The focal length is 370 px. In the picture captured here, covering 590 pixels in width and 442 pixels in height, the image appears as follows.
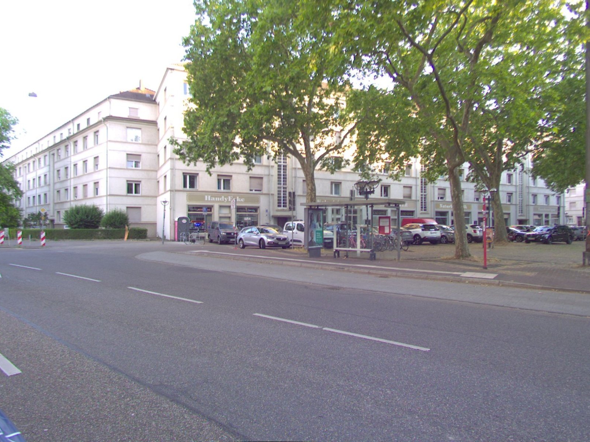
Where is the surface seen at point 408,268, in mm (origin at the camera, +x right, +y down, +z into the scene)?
(4001, 1635, 13350)

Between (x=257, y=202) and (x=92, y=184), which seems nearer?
(x=257, y=202)

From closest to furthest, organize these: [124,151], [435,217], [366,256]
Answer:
[366,256]
[124,151]
[435,217]

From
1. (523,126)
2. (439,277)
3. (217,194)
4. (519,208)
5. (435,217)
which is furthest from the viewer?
(519,208)

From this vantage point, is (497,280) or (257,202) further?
(257,202)

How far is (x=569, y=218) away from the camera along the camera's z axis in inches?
2815

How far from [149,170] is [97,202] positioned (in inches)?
286

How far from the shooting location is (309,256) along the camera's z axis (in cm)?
1692

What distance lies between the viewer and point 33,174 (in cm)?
6205

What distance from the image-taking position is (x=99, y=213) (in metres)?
37.1

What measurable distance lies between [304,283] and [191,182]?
113ft

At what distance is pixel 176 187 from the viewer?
3528cm

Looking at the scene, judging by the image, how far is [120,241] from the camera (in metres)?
33.6

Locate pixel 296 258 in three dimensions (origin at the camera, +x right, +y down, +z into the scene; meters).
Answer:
(0.06, 1.70, 17.08)

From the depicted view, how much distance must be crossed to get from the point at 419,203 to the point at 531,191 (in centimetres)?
2554

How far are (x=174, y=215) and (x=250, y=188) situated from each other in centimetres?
859

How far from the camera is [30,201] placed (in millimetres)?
63354

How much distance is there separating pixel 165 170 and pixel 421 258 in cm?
2835

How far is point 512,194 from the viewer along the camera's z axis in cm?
6065

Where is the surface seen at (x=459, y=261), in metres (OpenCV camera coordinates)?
(6.46, 1.56, 14.89)

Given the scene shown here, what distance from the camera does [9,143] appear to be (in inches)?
1858

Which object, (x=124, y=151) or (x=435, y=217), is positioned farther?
(x=435, y=217)

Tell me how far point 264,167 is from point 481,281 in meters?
31.0
